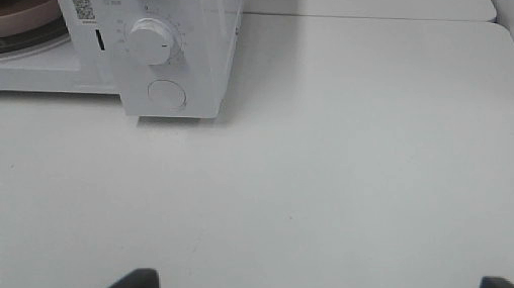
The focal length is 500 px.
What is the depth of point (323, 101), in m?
0.566
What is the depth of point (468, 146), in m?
0.523
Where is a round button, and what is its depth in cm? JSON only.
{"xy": [167, 94], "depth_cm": 49.4}
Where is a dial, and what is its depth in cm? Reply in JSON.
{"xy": [152, 43], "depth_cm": 43.7}
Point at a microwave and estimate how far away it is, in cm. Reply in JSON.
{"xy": [134, 25], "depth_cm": 43.8}
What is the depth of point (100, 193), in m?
0.462
